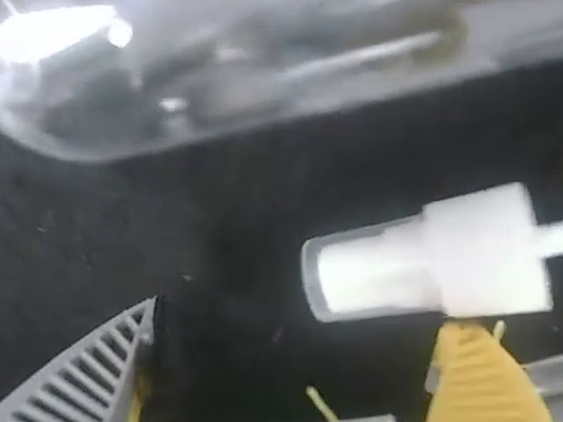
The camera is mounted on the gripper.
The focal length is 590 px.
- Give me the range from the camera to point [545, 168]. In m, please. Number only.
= 0.124
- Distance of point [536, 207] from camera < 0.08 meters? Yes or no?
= No.
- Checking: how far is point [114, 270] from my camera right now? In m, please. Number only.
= 0.148
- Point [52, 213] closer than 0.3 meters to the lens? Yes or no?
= Yes.
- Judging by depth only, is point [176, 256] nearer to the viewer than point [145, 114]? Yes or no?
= No.
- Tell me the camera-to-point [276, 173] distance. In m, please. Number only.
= 0.130
